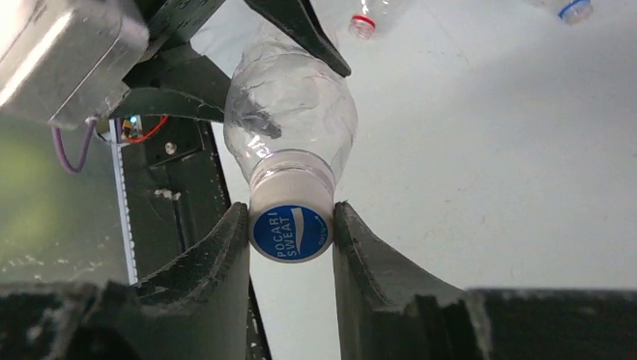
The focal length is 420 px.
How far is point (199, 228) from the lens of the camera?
0.466 m

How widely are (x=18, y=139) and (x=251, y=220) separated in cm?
58.3

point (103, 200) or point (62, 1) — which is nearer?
point (62, 1)

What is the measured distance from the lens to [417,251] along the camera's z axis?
1.387 feet

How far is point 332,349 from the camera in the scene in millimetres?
407

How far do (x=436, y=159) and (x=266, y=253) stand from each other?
34.5 cm

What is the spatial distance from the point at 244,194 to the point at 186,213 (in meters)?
0.071

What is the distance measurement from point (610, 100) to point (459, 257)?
8.96 inches

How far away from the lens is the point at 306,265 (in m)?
0.436

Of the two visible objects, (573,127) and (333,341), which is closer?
(333,341)

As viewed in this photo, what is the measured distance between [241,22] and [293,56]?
1.329 feet

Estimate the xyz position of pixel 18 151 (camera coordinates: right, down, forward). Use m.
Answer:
(-0.414, -0.040, 0.545)

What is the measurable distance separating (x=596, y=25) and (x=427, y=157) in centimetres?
24.3

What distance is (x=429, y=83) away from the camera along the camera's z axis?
18.84 inches

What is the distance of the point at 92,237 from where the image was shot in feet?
1.586

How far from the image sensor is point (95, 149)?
1.722ft

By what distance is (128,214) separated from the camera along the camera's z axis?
0.486 meters

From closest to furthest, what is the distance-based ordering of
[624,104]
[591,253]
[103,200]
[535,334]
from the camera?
[535,334] < [591,253] < [624,104] < [103,200]

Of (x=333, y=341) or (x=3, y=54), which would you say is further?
(x=333, y=341)

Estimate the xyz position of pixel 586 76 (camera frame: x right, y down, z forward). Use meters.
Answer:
(0.284, -0.110, 0.451)

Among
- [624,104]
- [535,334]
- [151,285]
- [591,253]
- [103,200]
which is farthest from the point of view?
[103,200]

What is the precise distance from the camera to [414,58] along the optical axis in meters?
0.492

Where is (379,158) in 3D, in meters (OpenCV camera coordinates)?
(0.066, -0.024, 0.460)
